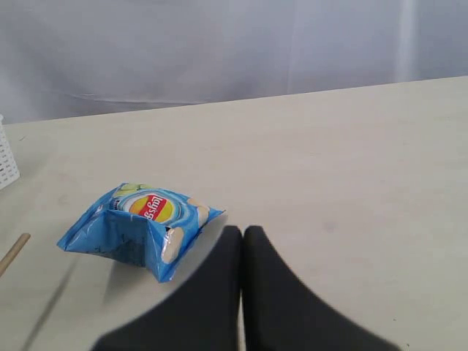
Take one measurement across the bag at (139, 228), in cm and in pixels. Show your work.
True span ~ 7.3 cm
Opposite edges: (128, 263), (152, 189)
Span in the image = sqrt((152 - 128)**2 + (263 - 189)**2) = 78 px
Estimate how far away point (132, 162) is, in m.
0.523
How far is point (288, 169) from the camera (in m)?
0.471
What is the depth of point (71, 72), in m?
0.919
